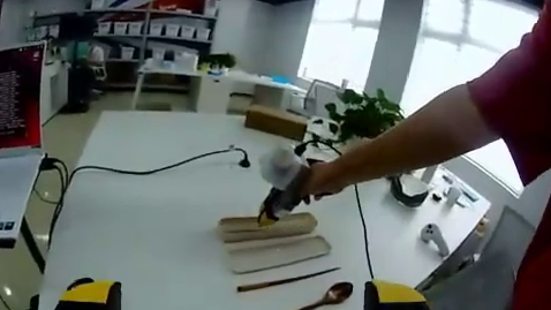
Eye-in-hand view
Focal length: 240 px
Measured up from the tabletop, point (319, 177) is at 18.1 cm.
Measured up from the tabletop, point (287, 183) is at 16.0 cm.
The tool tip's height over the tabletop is 25.1 cm.
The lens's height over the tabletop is 35.2 cm.
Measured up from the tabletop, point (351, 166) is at 22.6 cm.
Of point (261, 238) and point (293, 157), point (261, 238) is lower.
